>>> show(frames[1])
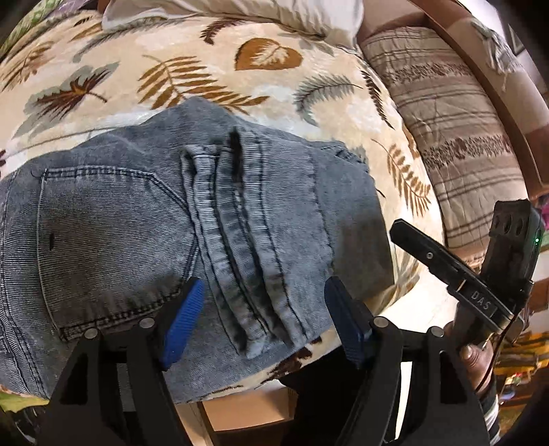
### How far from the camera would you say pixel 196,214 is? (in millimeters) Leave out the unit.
149

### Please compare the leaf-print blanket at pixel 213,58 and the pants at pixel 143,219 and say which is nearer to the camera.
pants

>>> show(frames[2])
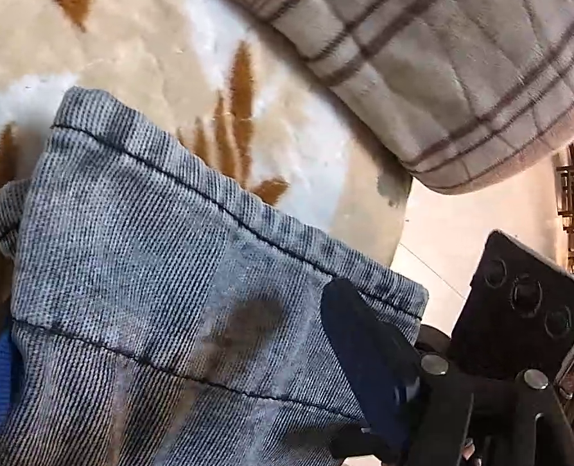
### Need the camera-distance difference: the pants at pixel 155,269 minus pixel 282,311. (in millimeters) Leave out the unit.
-28

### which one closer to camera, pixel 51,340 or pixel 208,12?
pixel 51,340

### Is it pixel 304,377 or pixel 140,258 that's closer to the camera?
pixel 140,258

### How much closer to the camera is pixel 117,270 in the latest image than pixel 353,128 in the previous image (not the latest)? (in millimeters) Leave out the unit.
195

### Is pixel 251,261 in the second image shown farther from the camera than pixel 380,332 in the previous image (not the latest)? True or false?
True

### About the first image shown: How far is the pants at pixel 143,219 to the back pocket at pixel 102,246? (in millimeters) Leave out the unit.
37

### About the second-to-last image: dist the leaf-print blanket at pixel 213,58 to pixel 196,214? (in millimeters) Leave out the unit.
250

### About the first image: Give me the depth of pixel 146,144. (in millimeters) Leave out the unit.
144

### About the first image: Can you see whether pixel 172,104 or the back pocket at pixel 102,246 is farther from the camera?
pixel 172,104

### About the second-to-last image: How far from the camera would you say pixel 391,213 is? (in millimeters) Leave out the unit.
261

